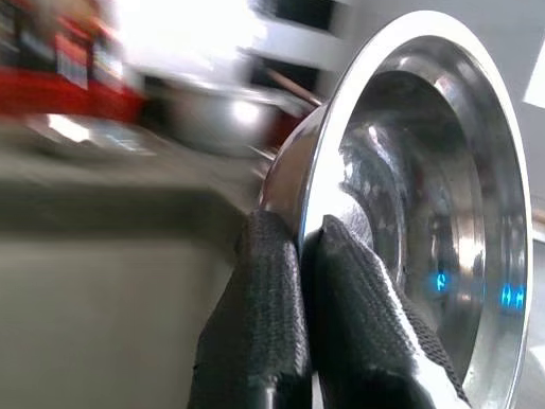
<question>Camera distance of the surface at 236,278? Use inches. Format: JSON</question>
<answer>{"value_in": 2.8}</answer>
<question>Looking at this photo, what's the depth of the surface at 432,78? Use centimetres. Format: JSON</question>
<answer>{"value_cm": 15.7}</answer>
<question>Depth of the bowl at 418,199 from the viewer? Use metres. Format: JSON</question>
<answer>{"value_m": 0.192}</answer>
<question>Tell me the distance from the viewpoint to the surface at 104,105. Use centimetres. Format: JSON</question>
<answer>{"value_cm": 81.6}</answer>
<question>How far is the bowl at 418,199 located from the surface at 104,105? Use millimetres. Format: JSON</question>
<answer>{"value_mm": 759}</answer>
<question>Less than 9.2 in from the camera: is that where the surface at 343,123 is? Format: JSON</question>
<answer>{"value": true}</answer>
